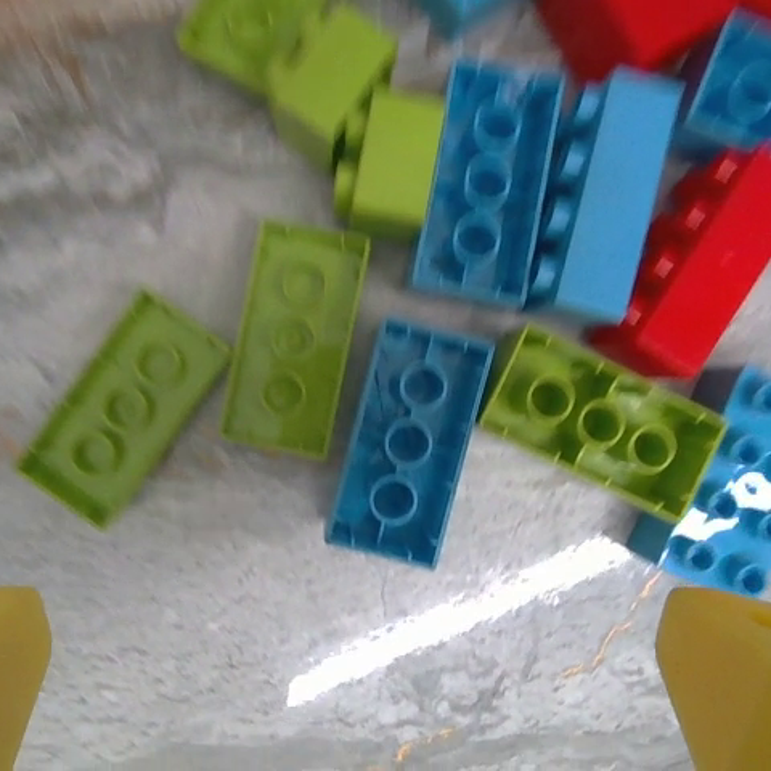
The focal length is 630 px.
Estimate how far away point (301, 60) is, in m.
0.162
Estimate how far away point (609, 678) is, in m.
0.197
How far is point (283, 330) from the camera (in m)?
0.183
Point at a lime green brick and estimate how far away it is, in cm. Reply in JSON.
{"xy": [386, 169], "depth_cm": 16.2}
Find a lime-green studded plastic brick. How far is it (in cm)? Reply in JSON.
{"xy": [121, 416], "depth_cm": 18.1}
